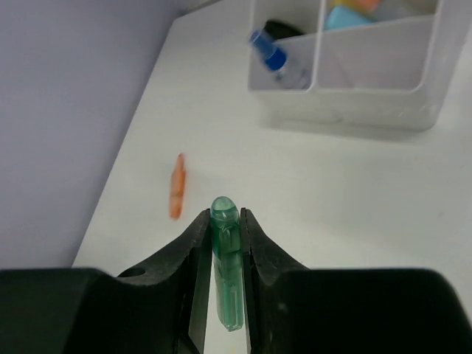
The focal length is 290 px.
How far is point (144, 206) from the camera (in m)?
0.553
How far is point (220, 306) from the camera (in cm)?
15.7
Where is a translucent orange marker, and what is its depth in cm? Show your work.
Position in the image: (178, 180)
Edges: (175, 219), (180, 153)
Apparent size = √((180 − 175)² + (219 − 153)²) = 66 px
True size ≈ 11.8 cm
Depth = focal length × true size / apparent size = 290 × 11.8 / 66 = 51.8 cm
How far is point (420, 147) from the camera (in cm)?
26.5
